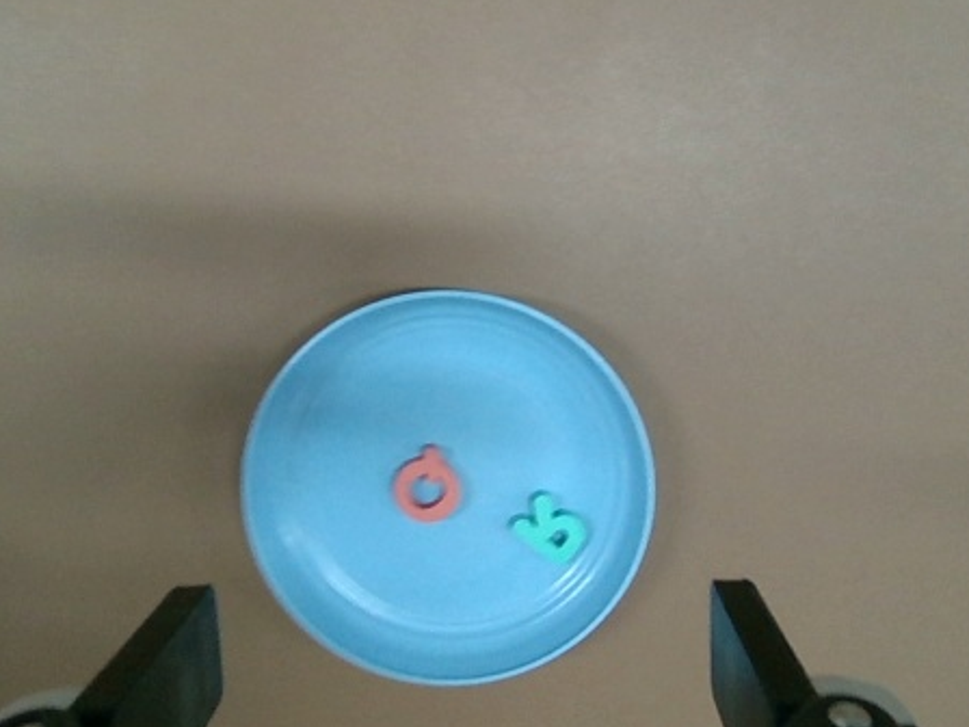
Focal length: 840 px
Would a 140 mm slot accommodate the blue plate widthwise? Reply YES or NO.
NO
